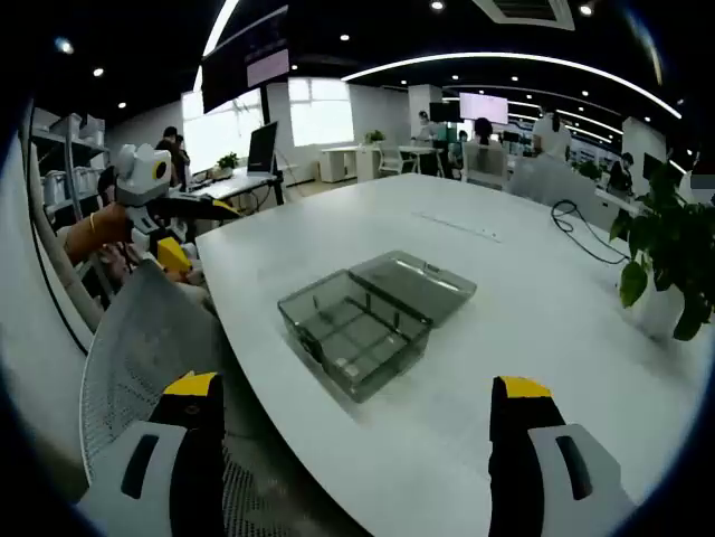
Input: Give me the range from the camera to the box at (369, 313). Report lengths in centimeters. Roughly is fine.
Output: 33 cm
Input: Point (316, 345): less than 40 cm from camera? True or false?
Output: true
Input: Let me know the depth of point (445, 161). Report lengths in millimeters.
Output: 3601 mm
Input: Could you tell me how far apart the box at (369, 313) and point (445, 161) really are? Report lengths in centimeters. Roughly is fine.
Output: 412 cm
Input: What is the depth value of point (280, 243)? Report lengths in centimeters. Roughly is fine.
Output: 56 cm
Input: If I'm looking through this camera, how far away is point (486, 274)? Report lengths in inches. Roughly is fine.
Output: 15 in
